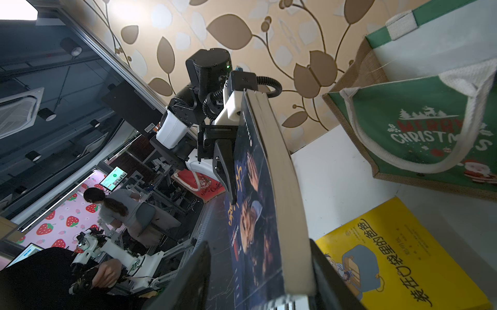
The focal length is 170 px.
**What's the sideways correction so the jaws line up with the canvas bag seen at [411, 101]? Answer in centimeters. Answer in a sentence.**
In the left-right direction, the canvas bag is displaced from the claw by 20.5 centimeters right.

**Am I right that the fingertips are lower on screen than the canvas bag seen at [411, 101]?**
Yes.

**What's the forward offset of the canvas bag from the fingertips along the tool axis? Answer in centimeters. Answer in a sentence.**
The canvas bag lies ahead of the gripper tips, along the gripper axis, by 16.9 centimeters.

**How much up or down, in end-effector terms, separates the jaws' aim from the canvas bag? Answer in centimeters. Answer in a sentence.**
In the eye-in-hand camera, the up/down gap between the gripper's aim and the canvas bag is 4.2 centimeters up.

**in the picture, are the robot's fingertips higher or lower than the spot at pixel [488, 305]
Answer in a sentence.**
In the picture, the robot's fingertips appear higher than the spot at pixel [488, 305].

